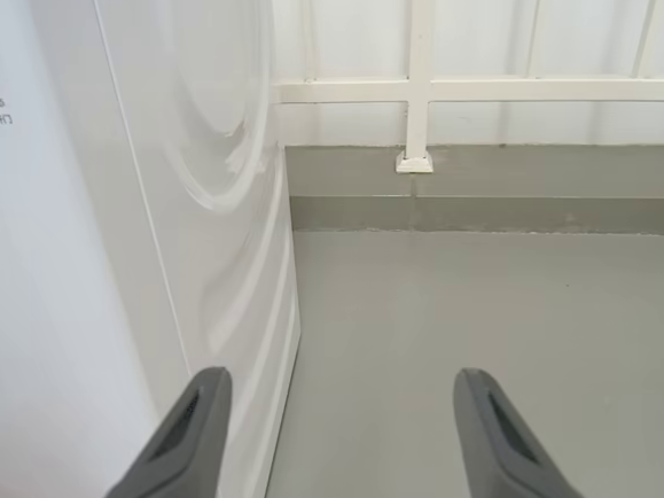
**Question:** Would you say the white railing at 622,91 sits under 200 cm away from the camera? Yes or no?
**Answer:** Yes

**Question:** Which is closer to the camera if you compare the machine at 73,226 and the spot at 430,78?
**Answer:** The machine at 73,226

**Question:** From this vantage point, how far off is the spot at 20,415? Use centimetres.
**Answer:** 32.6 cm

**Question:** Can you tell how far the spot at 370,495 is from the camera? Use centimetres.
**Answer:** 61.8 cm

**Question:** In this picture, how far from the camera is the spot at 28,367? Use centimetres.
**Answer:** 30.6 cm

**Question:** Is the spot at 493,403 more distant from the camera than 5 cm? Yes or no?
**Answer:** Yes

